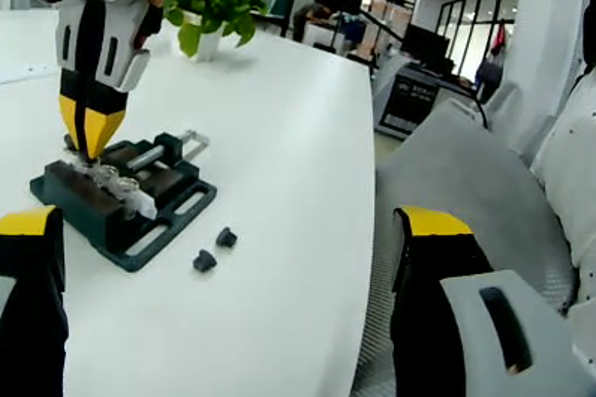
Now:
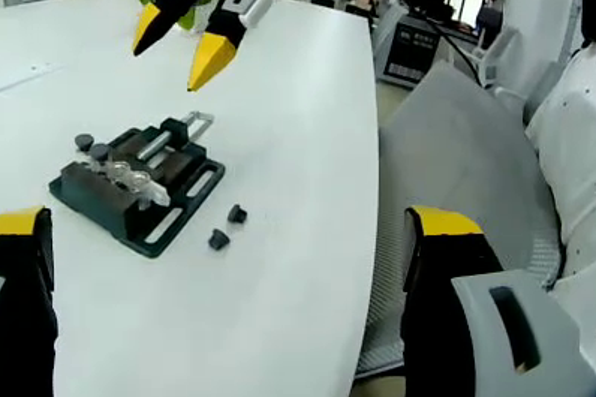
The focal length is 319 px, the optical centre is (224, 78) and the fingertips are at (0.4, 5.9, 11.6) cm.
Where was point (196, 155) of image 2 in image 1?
[188, 174]
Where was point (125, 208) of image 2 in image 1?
[107, 215]
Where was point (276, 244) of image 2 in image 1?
[265, 269]
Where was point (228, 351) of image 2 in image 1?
[207, 376]
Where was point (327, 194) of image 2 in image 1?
[321, 224]
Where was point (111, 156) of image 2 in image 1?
[100, 160]
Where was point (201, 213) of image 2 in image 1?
[188, 233]
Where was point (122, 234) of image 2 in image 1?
[100, 243]
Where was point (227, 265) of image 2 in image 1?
[213, 285]
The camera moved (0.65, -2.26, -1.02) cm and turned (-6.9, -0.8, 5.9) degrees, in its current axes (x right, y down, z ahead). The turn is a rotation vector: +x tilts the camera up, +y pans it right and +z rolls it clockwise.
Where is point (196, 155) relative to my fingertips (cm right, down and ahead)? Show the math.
Same point in image 1: (188, 174)
Lens distortion: too large to triangulate
Depth by eye ~ 34.5 cm
Right of the camera ~ -3.0 cm
Down from the camera ~ 8.5 cm
Offset = (right, down, depth) - fingertips = (-3.0, 8.5, 34.5) - (0.4, 5.9, 11.6) = (-3.4, 2.6, 22.9) cm
Between the fingers? no
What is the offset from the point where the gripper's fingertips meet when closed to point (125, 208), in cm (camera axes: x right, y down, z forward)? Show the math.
Same point in image 1: (107, 215)
Lens distortion: significant, but it mostly cancels in the depth
With the camera's turn undone = (107, 215) rotated by (6.9, 0.8, -5.9) degrees = (129, 181)
Shift in y = 181 - 208 = -27 px
Pixels from centre = 181 - 78 = 103 px
Depth = (focal length * move down - pixels from centre * move ahead) / shift = (319 * (-2.26) - 103 * (-1.02)) / (-27) = (-720.94 - (-105.06)) / (-27) = -615.88 / (-27) = 22.8 cm
Right of the camera ~ -7.9 cm
Down from the camera ~ 10.3 cm
Offset = (right, down, depth) - fingertips = (-7.9, 10.3, 22.8) - (0.4, 5.9, 11.6) = (-8.3, 4.4, 11.2) cm
Between the fingers? no
